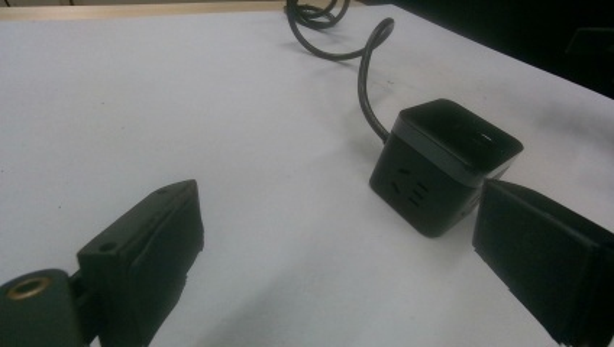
<question>For this image, determine the depth of the cube.</question>
<answer>16.6 cm</answer>
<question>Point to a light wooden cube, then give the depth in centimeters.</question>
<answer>light wooden cube not found</answer>
